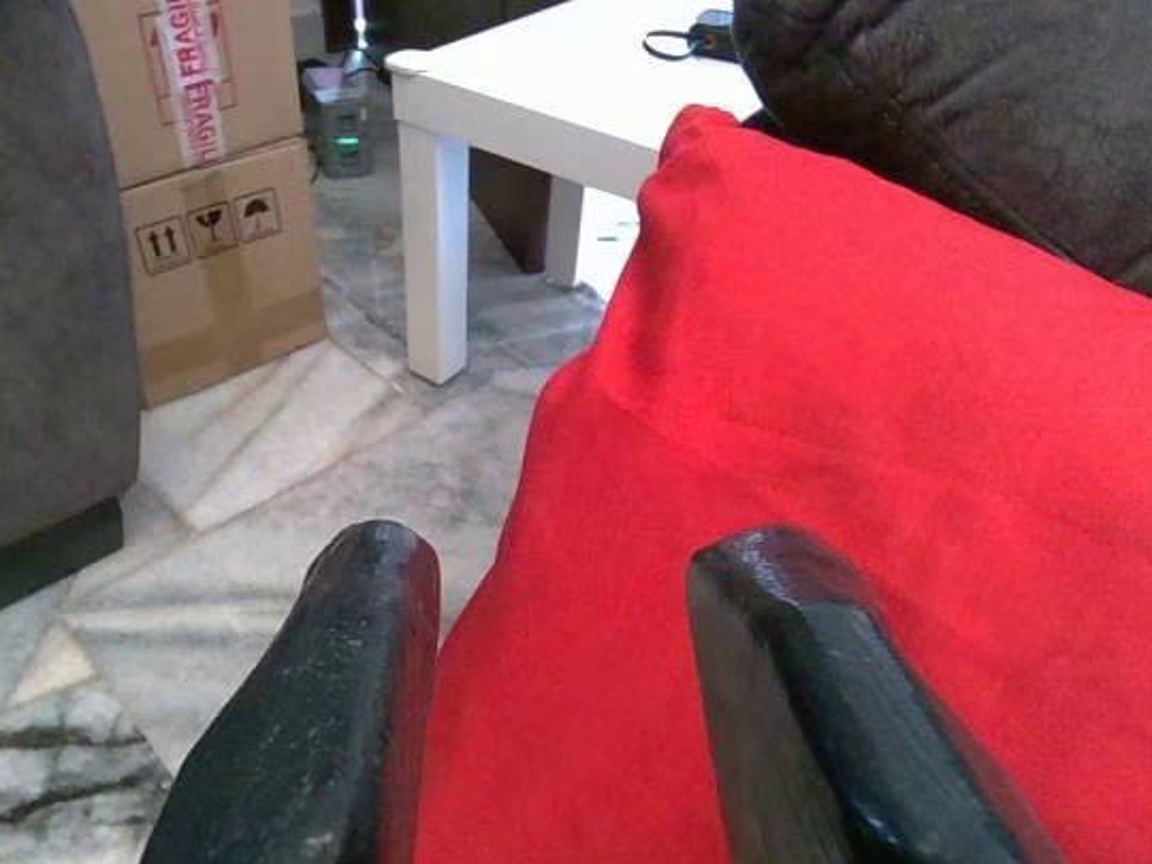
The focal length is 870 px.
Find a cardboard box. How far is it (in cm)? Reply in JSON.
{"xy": [222, 235], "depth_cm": 86.5}
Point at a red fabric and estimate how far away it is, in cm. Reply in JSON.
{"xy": [833, 357], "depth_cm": 25.4}
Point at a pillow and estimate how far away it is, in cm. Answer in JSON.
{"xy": [1029, 116], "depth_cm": 26.6}
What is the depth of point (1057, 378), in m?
0.226
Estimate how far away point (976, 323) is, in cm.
24.1
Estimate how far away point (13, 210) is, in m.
0.540
